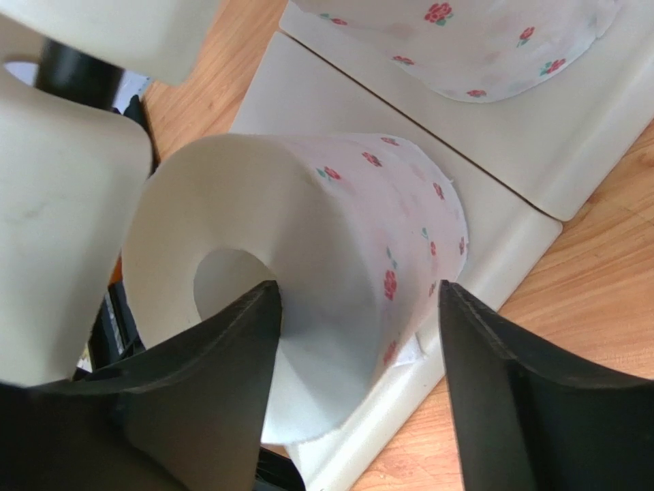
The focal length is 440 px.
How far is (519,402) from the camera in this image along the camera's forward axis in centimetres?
6.6

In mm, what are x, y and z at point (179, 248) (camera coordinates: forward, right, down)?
(155, -50, 1)

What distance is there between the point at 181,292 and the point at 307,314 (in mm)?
49

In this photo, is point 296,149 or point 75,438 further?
point 296,149

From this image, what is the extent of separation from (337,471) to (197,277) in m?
0.189

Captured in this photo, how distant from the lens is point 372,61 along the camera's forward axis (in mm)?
275

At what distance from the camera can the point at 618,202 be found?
19.8 centimetres

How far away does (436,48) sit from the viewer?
0.175m

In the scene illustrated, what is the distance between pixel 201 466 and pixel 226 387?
1.7 centimetres

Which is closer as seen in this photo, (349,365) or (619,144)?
(349,365)

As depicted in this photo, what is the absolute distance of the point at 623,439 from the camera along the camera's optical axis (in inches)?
1.74

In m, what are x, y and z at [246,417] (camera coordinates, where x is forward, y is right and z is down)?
(0.110, -0.019, 0.042)

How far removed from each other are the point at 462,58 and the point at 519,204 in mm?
74

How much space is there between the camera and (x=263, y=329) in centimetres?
12.7

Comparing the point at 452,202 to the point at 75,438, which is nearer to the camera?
the point at 75,438

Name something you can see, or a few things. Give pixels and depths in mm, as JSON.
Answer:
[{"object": "white roll", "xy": [338, 205], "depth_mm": 127}]

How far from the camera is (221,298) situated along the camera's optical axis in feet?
0.498

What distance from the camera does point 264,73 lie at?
0.355 metres
